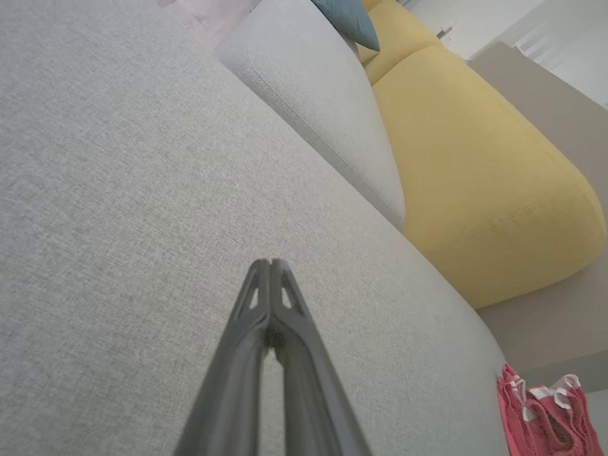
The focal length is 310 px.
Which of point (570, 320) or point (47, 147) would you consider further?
point (570, 320)

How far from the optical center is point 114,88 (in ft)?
0.683

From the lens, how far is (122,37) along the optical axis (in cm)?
24.8

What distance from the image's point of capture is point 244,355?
0.066m

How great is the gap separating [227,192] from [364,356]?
0.181 meters

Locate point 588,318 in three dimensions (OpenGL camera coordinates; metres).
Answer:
(0.652, -0.209, -0.746)

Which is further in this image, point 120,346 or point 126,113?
point 126,113

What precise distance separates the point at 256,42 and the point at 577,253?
32.58 inches

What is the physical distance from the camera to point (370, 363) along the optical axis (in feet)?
0.889

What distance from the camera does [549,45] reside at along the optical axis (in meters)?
1.604

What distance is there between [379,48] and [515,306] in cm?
142.5

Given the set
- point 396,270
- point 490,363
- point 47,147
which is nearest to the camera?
point 47,147

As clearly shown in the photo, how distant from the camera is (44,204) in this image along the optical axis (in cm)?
13.7

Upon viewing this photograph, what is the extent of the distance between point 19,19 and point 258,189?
0.661ft

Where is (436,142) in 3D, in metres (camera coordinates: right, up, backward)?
(0.389, 0.252, -0.973)

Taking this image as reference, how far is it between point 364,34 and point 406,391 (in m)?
1.713

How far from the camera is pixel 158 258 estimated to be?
169mm

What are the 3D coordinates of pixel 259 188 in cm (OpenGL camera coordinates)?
(-3.9, 3.5, -27.5)

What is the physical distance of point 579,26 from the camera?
1.549 metres

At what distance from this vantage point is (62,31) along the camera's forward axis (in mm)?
201

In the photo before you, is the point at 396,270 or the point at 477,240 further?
the point at 477,240

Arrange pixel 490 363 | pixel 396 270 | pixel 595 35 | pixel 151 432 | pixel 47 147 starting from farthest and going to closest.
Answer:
pixel 595 35, pixel 490 363, pixel 396 270, pixel 47 147, pixel 151 432

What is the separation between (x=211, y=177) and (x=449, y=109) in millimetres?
1010
